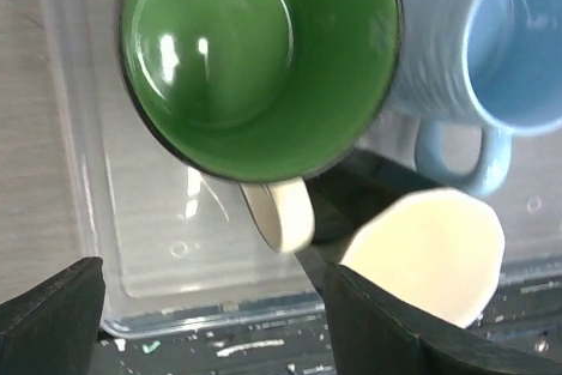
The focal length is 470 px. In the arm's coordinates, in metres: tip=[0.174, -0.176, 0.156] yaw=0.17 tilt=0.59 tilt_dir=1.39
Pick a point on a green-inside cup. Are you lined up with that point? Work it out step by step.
Green-inside cup: at (260, 34)
Going straight down, the gripper lands at: (160, 167)
Gap right in the image ~ 0.051 m
Gap up in the image ~ 0.075 m
Image right, in the arm's axes = (cos(yaw), sin(yaw)) = (cos(0.17), sin(0.17)) = (0.986, 0.169)
Image up, in the arm's axes = (-sin(yaw), cos(yaw)) = (-0.169, 0.986)
Move = gap right * image right + gap up * image up = 0.051 * (0.986, 0.169) + 0.075 * (-0.169, 0.986) = (0.038, 0.083) m
Goal = tip + move = (0.174, -0.176) + (0.038, 0.083) = (0.212, -0.093) m
Distance to move = sqrt(0.038**2 + 0.083**2) = 0.091 m
Lined up (within 0.02 m)? 0.091 >= 0.02, so no
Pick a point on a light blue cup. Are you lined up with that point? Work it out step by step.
Light blue cup: at (502, 53)
Going straight down, the gripper lands at: (160, 167)
Gap right in the image ~ 0.196 m
Gap up in the image ~ 0.069 m
Image right, in the arm's axes = (cos(yaw), sin(yaw)) = (cos(0.17), sin(0.17)) = (0.986, 0.169)
Image up, in the arm's axes = (-sin(yaw), cos(yaw)) = (-0.169, 0.986)
Move = gap right * image right + gap up * image up = 0.196 * (0.986, 0.169) + 0.069 * (-0.169, 0.986) = (0.182, 0.101) m
Goal = tip + move = (0.174, -0.176) + (0.182, 0.101) = (0.356, -0.075) m
Distance to move = sqrt(0.182**2 + 0.101**2) = 0.208 m
Lined up (within 0.02 m)? 0.208 >= 0.02, so no
